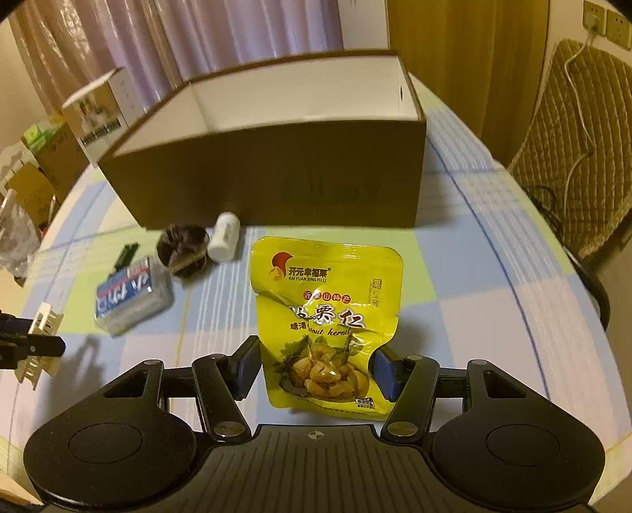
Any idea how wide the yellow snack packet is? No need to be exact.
66 millimetres
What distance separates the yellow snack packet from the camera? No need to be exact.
140 millimetres
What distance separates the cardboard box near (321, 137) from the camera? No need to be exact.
209 millimetres
